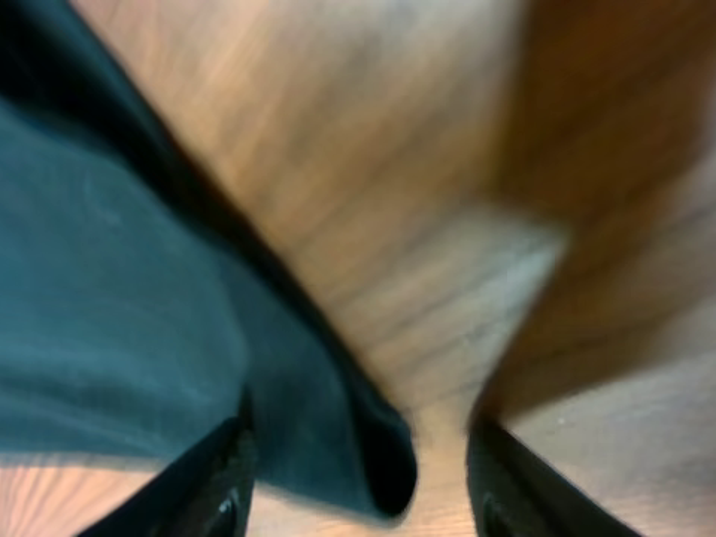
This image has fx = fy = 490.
### Check: the black garment near (97, 306) lies to the left of the end effector?
Yep

